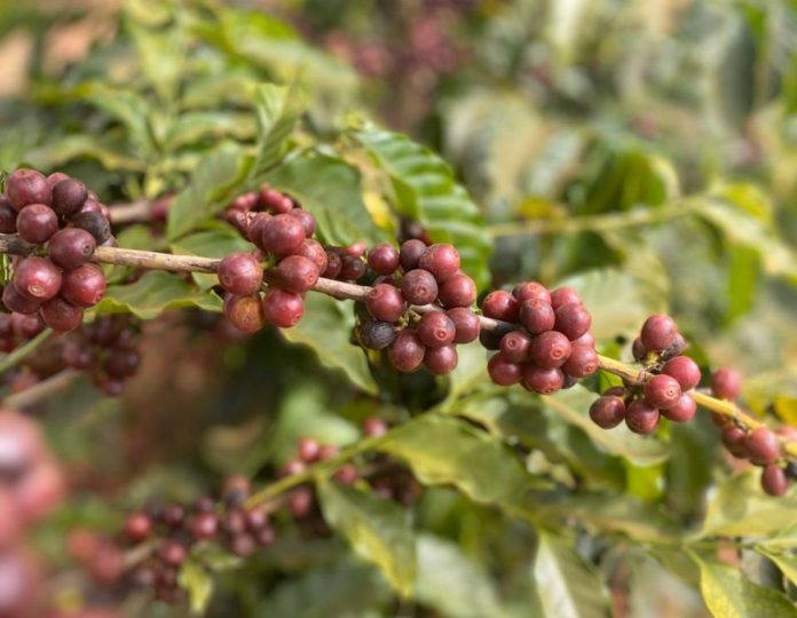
From this vantage point, how far off is the point at 622,494? Round it. Spell it out.
forty-nine centimetres
At what distance from the camera does the point at 423,266 appear? Round it. Spell it out.
thirty-seven centimetres
Estimate depth: the point at 444,317. Round it. Spell it out.
thirty-six centimetres
distance camera the cluster of coffee cherries located at 539,338
Round it. Spell it out.
thirty-seven centimetres
Given 50 centimetres, is the ripe coffee cherry located at 37,278 nearer the camera than that? (yes/no)
yes
Find the depth of the point at 645,515. Round it. Spell it out.
forty-nine centimetres
